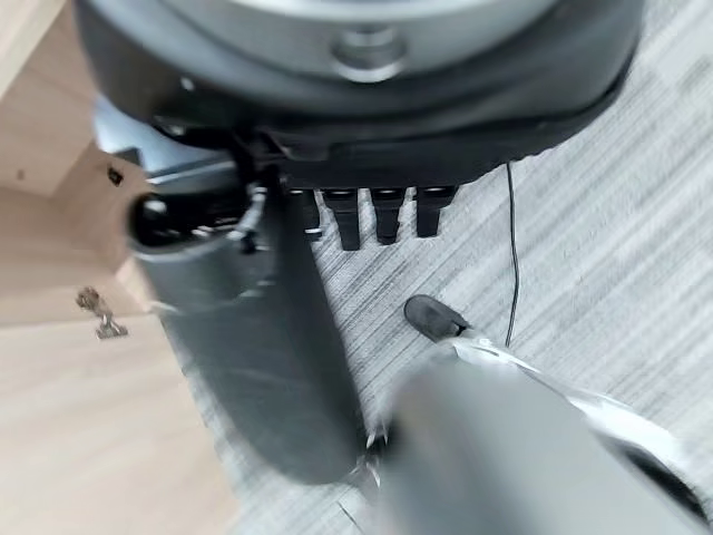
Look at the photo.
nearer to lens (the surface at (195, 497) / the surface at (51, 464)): surface at (51, 464)
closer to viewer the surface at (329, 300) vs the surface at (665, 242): surface at (329, 300)
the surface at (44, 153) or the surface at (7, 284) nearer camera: surface at (7, 284)
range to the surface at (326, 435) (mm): 71
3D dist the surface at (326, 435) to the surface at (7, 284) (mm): 589
